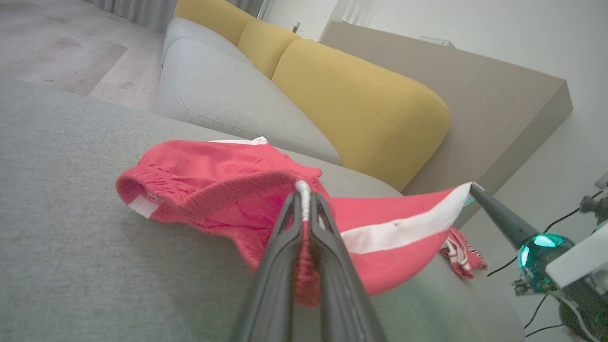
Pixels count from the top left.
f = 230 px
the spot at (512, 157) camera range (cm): 80
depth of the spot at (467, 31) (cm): 110
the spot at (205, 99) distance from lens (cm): 59
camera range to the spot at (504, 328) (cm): 36
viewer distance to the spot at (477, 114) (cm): 82
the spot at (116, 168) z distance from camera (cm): 21
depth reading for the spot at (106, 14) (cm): 226
